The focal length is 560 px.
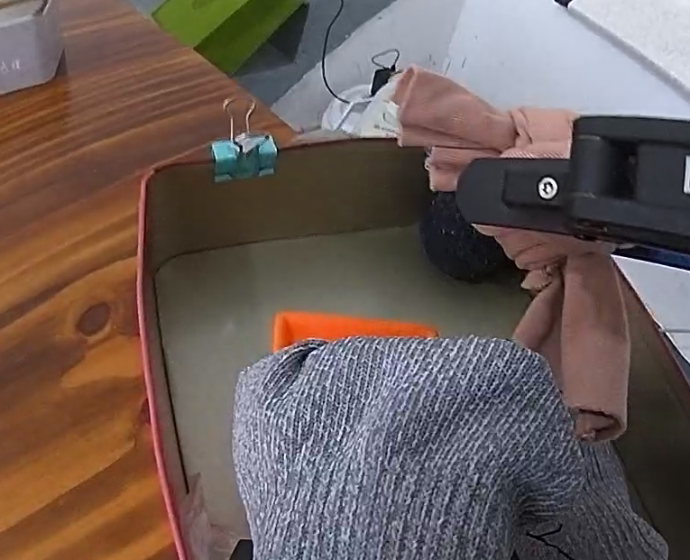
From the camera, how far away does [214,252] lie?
0.26 m

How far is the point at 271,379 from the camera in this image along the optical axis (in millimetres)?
106

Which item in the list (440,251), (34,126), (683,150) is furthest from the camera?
(34,126)

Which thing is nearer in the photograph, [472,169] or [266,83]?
[472,169]

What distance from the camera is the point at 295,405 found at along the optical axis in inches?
3.90

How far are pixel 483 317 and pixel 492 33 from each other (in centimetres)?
119.7

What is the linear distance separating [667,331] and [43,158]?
3.680 ft

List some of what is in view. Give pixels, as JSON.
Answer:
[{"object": "container", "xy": [151, 318]}]

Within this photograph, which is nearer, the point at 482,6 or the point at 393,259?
the point at 393,259

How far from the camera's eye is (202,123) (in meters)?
0.34

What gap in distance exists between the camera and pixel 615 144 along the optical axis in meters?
0.08

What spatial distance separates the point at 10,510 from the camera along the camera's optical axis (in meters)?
0.17

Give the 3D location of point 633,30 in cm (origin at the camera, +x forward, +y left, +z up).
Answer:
(90.4, -53.5, 52.1)

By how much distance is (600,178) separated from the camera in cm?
8.2

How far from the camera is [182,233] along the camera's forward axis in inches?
9.52

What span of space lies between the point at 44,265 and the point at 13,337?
44 millimetres

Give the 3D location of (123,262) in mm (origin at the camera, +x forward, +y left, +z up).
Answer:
(254, 106, 12)

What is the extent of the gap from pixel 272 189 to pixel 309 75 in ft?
3.53
